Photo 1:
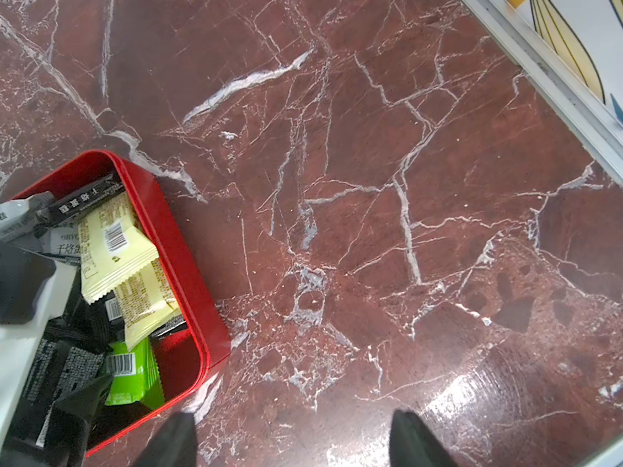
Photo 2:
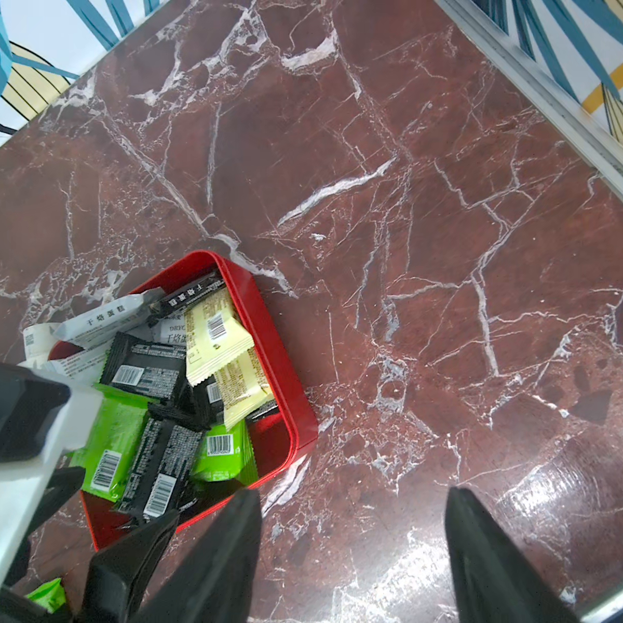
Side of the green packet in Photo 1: left.
